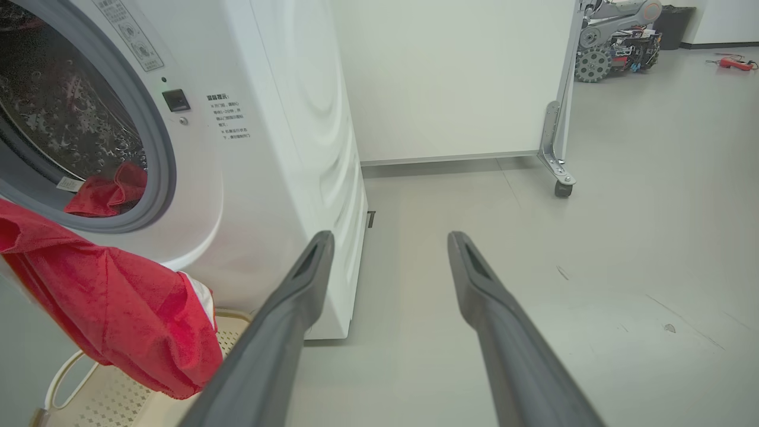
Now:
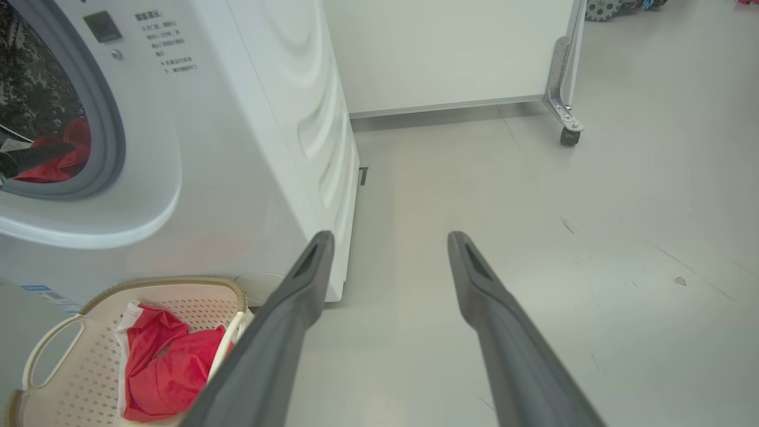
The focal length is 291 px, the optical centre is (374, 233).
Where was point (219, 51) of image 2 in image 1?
[268, 124]
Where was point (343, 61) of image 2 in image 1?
[357, 118]
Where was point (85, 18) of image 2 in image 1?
[163, 93]
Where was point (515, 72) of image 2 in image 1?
[512, 131]
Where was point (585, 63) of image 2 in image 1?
[577, 121]
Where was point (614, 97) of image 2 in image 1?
[605, 153]
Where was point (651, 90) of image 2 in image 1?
[640, 147]
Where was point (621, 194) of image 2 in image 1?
[613, 243]
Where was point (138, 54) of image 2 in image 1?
[203, 123]
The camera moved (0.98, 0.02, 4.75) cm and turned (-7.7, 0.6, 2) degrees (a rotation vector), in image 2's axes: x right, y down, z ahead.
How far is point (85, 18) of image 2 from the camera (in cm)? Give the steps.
In image 1: (163, 93)
Lens distortion: too large to triangulate
Depth: about 22.5 cm
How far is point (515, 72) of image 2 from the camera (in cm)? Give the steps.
In image 1: (512, 131)
Lens distortion: small
With the camera's turn undone = (512, 131) rotated by (7.7, -0.6, -2) degrees = (512, 80)
Parallax in y = 80 - 72 = 8 px, too small to triangulate
Depth: about 81.7 cm
